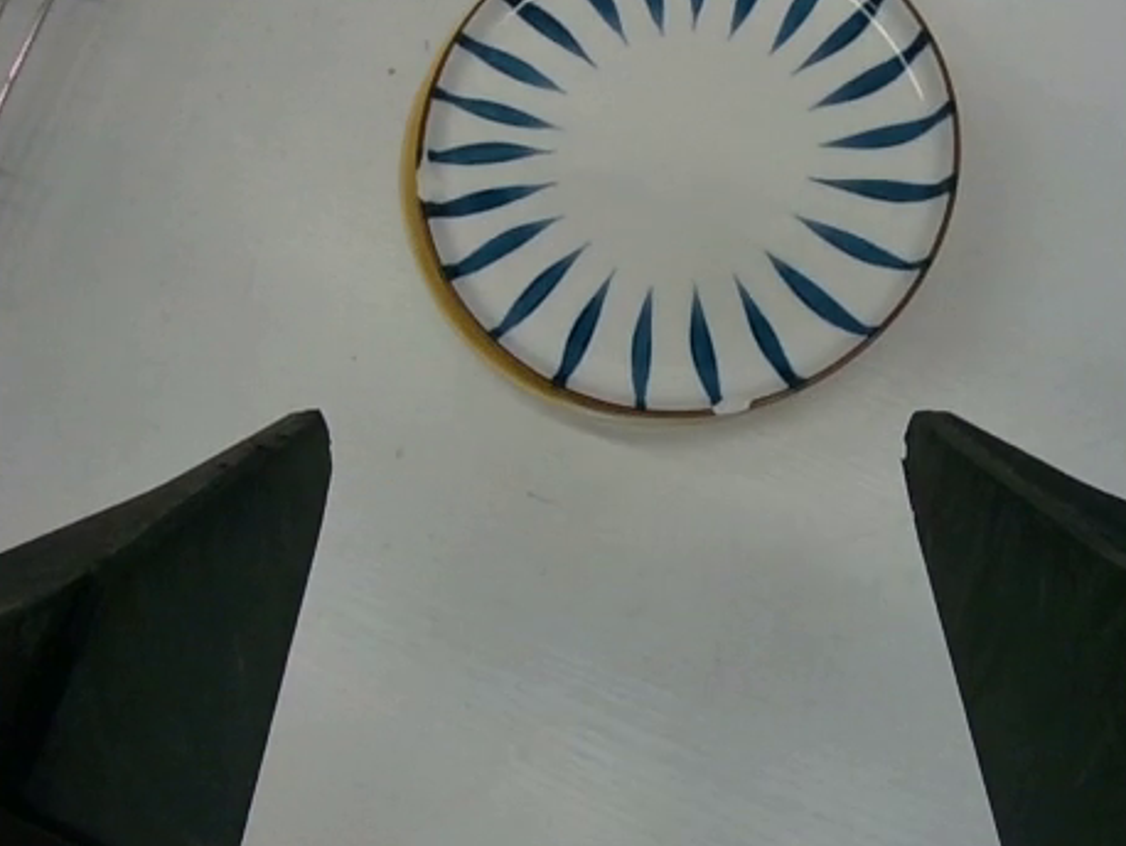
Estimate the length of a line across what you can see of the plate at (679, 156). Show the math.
True size: about 20.7 cm
Edge pixels: (406, 158), (957, 158)
Apparent size = 957 - 406 = 551 px
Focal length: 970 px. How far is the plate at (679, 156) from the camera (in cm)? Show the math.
Distance from the camera = focal length * true size / apparent size = 970 * 20.7 / 551 = 36.4 cm
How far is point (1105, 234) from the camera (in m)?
0.394
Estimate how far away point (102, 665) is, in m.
0.085
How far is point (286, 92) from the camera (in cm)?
45.1
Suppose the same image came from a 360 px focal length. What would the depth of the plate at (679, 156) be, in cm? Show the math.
Distance from the camera = focal length * true size / apparent size = 360 * 20.7 / 551 = 13.5 cm
